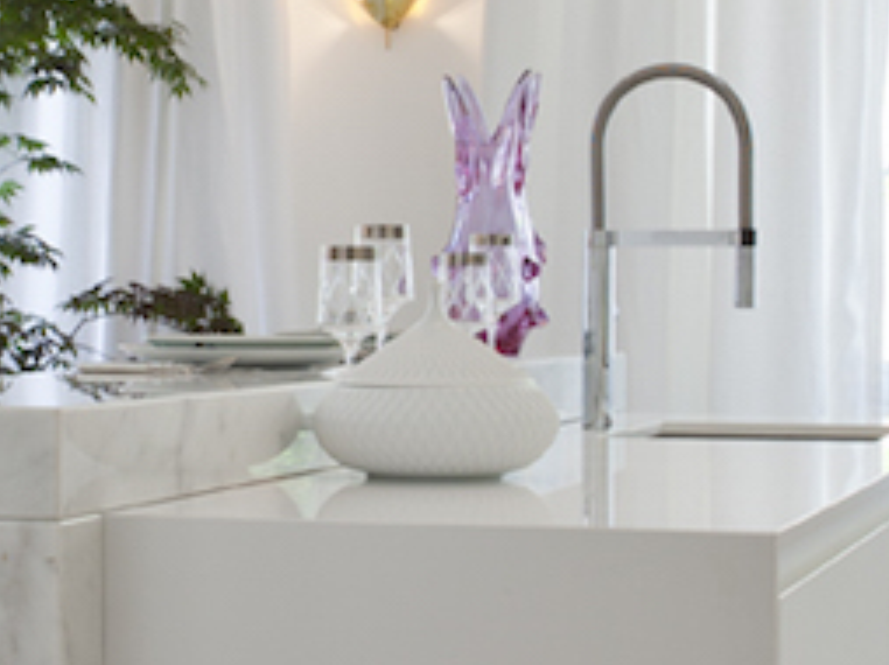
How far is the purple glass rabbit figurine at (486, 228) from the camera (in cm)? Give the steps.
Opposite edges: (512, 88), (519, 352)
Physical size ≈ 31.0 cm
Size in the image = √((519 - 512)² + (352 - 88)²) = 264 px
Focal length ≈ 2660 px
Distance = focal length × physical size / size in the image = 2660 × 31.0 / 264 = 312.3 cm
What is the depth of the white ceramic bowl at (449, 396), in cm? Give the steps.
Opposite edges: (309, 418), (559, 420)
Physical size ≈ 23.8 cm
Size in the image = √((559 - 309)² + (420 - 418)²) = 250 px
Distance = focal length × physical size / size in the image = 2660 × 23.8 / 250 = 253.2 cm
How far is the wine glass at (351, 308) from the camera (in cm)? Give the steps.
Opposite edges: (348, 241), (353, 362)
Physical size ≈ 13.2 cm
Size in the image = √((353 - 348)² + (362 - 241)²) = 121 px
Distance = focal length × physical size / size in the image = 2660 × 13.2 / 121 = 290.2 cm
